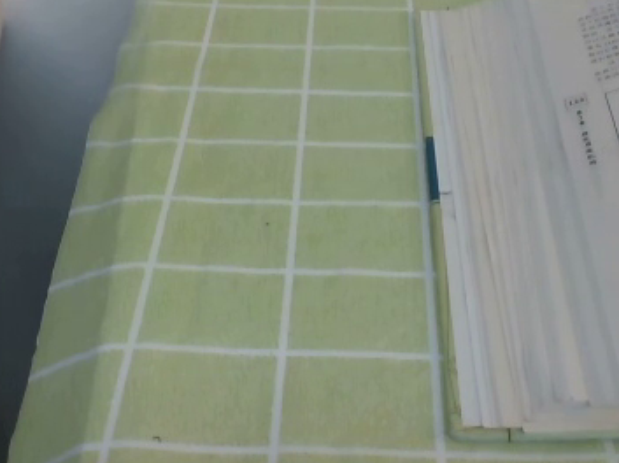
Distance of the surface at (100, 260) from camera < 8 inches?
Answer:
no
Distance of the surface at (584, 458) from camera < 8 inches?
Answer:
no
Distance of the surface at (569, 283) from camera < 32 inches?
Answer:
yes
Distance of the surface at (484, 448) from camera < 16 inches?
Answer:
yes
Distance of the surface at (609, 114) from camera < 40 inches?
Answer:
yes
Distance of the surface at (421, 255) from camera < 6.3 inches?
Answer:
no
